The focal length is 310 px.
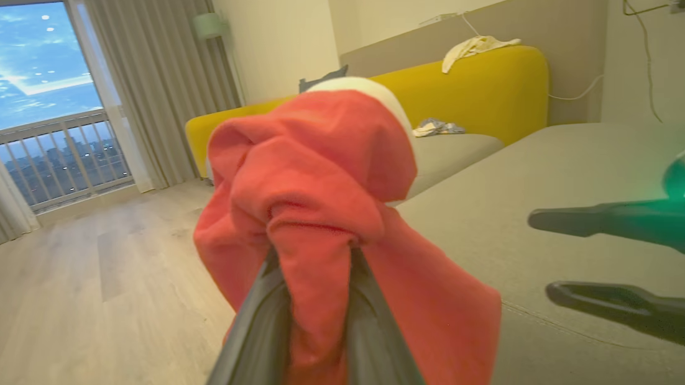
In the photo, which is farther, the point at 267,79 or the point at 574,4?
the point at 267,79

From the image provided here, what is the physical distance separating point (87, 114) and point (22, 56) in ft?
2.38

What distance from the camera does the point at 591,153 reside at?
0.78 metres

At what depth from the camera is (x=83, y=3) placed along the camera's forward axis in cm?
271.1

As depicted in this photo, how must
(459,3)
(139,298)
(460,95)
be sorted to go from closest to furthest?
(139,298), (460,95), (459,3)

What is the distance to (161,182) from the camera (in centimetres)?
330.3

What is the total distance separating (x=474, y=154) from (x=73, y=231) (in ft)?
9.56

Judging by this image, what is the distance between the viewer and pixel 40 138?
268.2cm

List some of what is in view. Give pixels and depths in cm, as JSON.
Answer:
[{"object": "yellow-backed sofa", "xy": [475, 90], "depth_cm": 136.5}]

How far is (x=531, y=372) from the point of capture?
1.284 ft

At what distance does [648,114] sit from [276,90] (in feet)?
9.28

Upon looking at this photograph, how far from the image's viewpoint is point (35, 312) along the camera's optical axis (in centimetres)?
120.8

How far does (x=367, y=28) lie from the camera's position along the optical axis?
2.21 m

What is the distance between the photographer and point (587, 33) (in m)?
1.25

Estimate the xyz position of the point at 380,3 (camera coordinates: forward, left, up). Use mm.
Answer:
(2052, -256, 1281)

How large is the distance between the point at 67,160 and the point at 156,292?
268.8 cm

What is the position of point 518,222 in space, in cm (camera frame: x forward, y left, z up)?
(52.8, -29.6, -5.1)

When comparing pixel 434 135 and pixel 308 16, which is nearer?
pixel 434 135
